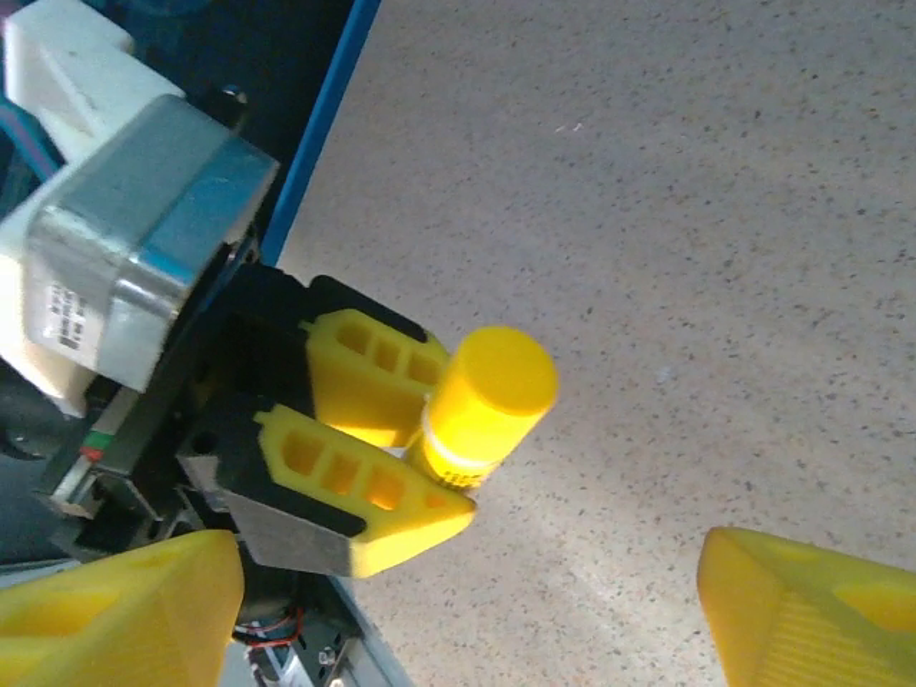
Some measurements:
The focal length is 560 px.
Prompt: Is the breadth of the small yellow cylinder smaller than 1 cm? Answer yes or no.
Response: No

